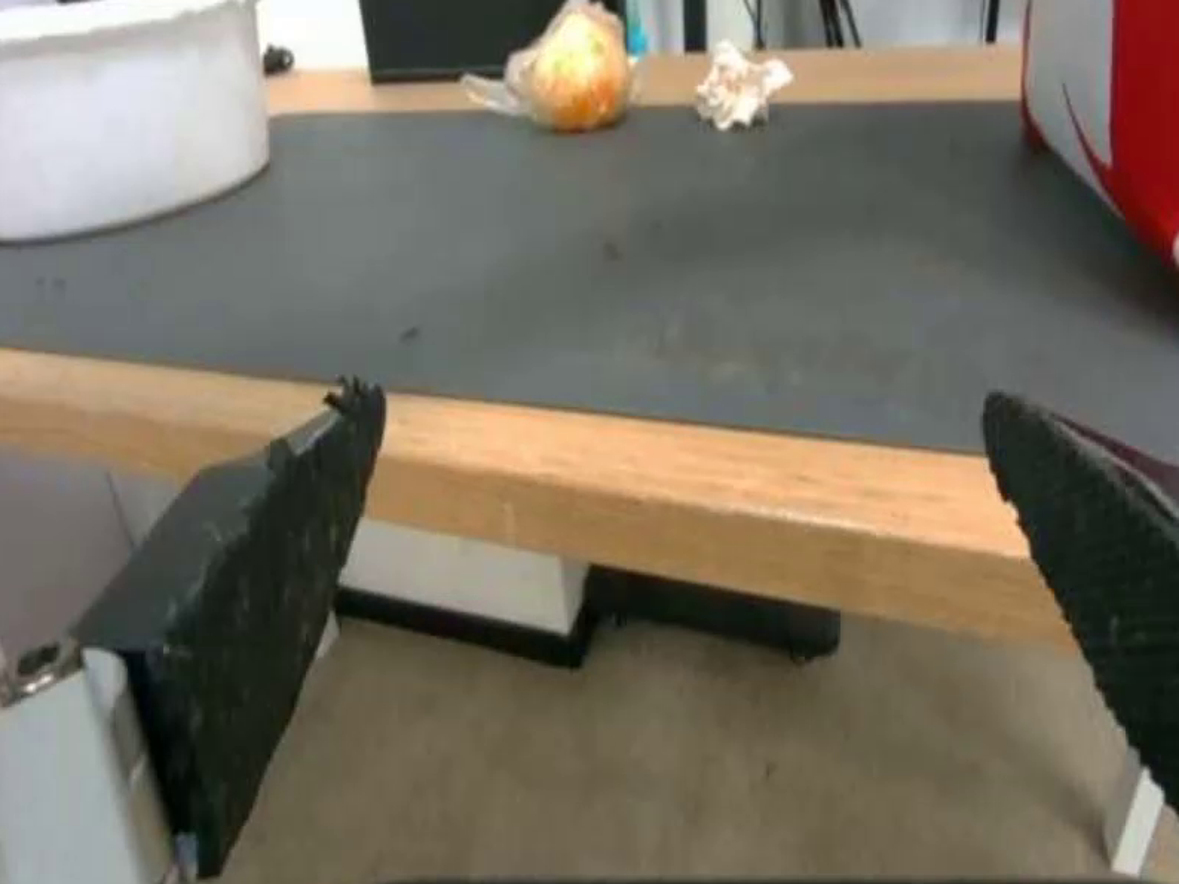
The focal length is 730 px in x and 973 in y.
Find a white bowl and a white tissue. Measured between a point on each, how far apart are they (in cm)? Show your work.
White bowl: pixel (115, 110), depth ≈ 42.4 cm
White tissue: pixel (732, 95), depth ≈ 52.5 cm
Offset across the image ≈ 38.0 cm
Depth offset = 52.5 - 42.4 = 10.1 cm
Distance = √(offset across the image² + depth offset²) = √(38.0² + 10.1²) = 39.3 cm
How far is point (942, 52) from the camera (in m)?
0.70
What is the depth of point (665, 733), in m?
1.15
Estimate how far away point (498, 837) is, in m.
1.04
